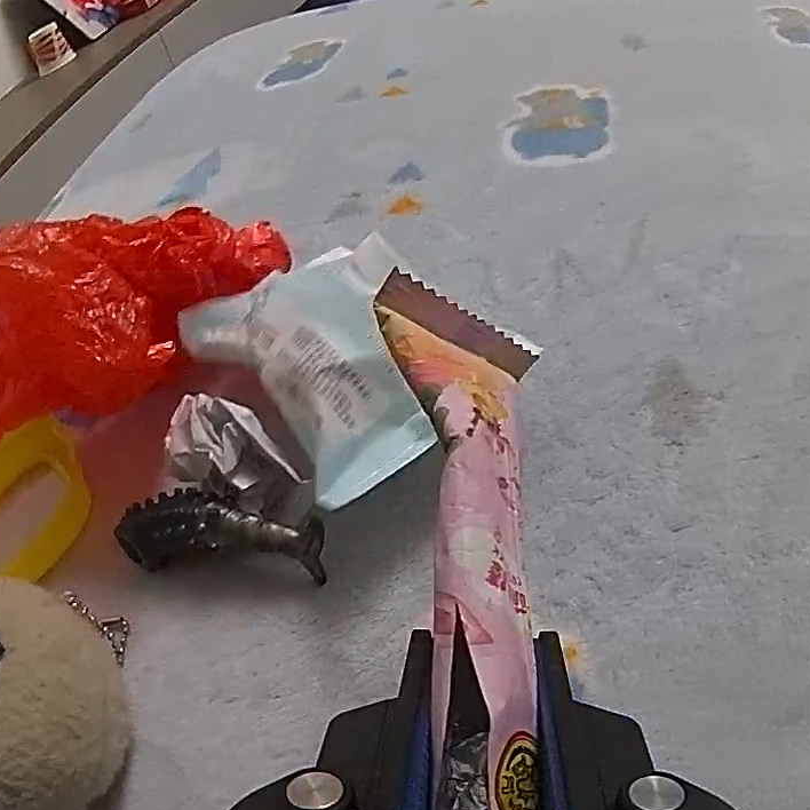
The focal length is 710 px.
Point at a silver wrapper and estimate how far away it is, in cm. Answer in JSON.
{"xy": [220, 446], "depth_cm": 18.5}
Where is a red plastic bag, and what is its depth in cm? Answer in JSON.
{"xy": [41, 317], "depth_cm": 16.5}
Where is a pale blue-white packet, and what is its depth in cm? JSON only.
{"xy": [308, 333], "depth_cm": 17.9}
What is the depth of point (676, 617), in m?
0.168
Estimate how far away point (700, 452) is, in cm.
19.3
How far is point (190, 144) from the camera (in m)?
0.373
